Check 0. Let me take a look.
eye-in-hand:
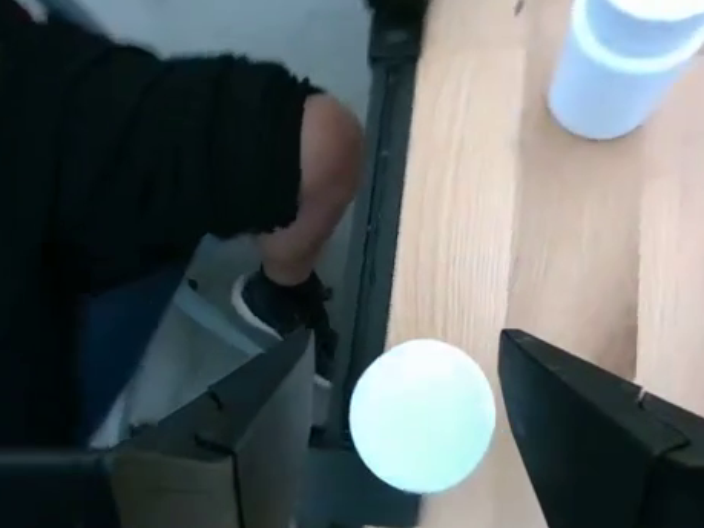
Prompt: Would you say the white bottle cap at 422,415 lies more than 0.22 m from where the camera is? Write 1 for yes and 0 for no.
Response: 0

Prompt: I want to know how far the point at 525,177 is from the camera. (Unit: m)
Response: Roughly 0.197 m.

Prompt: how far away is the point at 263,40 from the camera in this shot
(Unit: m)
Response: The camera is 1.119 m from the point at 263,40.

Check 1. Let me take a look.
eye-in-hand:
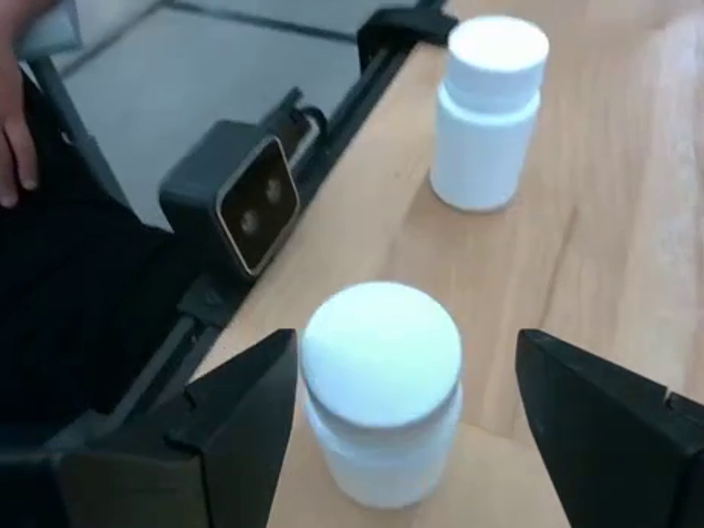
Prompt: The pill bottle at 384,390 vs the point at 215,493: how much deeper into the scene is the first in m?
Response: My estimate is 0.036 m.

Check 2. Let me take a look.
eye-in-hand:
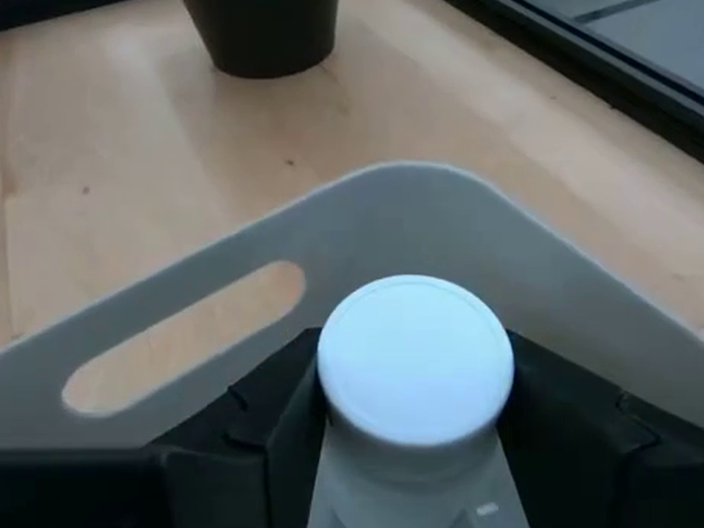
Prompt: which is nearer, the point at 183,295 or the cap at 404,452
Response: Looks like the cap at 404,452.

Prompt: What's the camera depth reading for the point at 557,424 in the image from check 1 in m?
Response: Its depth is about 0.087 m.

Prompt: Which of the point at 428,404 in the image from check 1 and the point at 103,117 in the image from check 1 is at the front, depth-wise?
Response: Should be the point at 428,404 in the image from check 1.

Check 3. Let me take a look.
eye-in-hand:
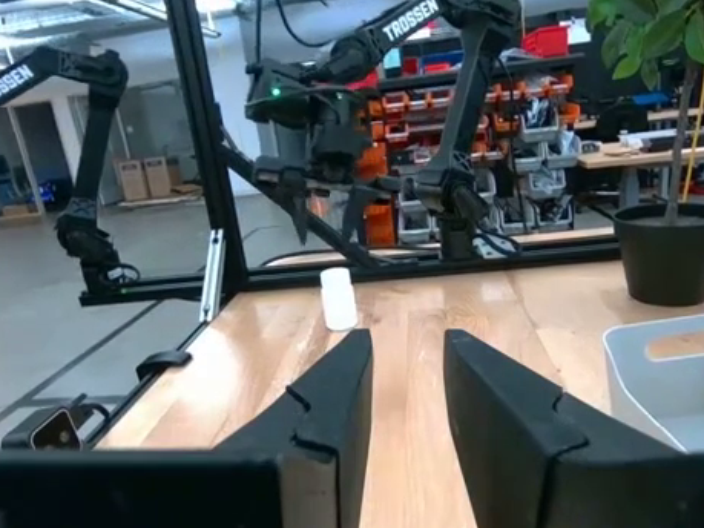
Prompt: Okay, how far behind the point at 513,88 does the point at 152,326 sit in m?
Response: Around 0.929 m deeper.

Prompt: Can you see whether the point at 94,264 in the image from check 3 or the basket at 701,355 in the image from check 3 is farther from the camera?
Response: The point at 94,264 in the image from check 3 is farther.

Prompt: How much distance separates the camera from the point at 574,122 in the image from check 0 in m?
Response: Its depth is about 0.189 m.

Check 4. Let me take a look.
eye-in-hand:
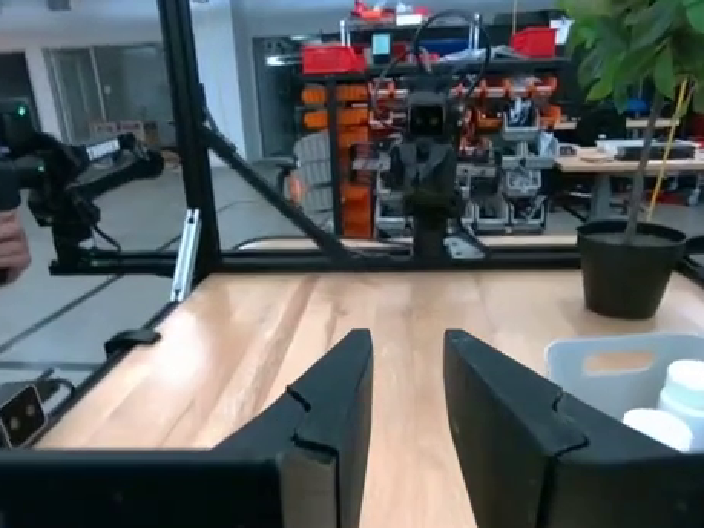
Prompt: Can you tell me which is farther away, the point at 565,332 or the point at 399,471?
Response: The point at 565,332 is the farther one.

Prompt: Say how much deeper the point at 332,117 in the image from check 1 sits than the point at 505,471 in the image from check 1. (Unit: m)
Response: 0.113 m behind.

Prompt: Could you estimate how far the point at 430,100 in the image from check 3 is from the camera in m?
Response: 2.556 m from the camera.

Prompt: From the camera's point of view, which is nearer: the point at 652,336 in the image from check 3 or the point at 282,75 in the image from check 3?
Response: The point at 652,336 in the image from check 3 is in front.

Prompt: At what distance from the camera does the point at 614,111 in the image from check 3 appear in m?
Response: Its depth is about 2.951 m.

